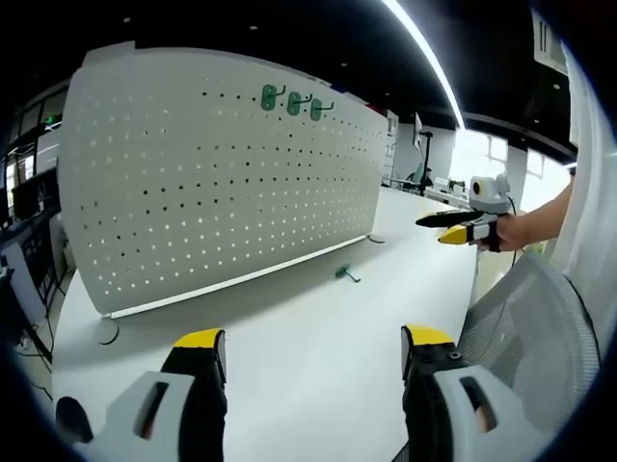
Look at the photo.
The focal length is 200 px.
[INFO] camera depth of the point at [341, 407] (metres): 0.157
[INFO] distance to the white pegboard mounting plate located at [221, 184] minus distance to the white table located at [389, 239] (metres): -0.362
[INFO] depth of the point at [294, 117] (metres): 0.307
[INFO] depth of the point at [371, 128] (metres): 0.462
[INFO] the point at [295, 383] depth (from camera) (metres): 0.184
